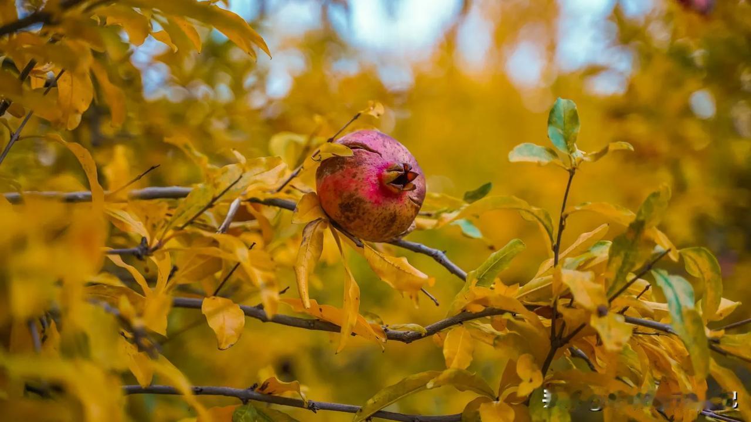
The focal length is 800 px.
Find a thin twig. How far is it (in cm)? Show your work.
Pixel: (262, 201)
Endpoints: (3, 194), (464, 272)
Size in the image = √((464 - 3)² + (272 - 194)²) = 468 px
Physical size ≈ 29.5 cm
Distance = focal length × physical size / size in the image = 800 × 29.5 / 468 = 50.4 cm
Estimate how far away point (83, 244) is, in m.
0.334
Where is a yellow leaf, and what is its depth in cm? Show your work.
Pixel: (348, 299)
Endpoints: (332, 227), (341, 350)
Size in the image = √((341 - 332)² + (350 - 227)²) = 123 px
Physical size ≈ 6.9 cm
Distance = focal length × physical size / size in the image = 800 × 6.9 / 123 = 44.9 cm
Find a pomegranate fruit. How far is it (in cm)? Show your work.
Pixel: (372, 187)
Endpoints: (340, 138), (402, 235)
Size in the image = √((402 - 340)² + (235 - 138)²) = 115 px
Physical size ≈ 6.9 cm
Distance = focal length × physical size / size in the image = 800 × 6.9 / 115 = 48.0 cm
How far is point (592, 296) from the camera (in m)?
0.397
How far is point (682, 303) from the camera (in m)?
0.397
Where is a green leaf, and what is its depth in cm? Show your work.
Pixel: (685, 318)
Endpoints: (663, 269), (706, 375)
Size in the image = √((706 - 663)² + (375 - 269)²) = 114 px
Physical size ≈ 5.6 cm
Distance = focal length × physical size / size in the image = 800 × 5.6 / 114 = 39.3 cm
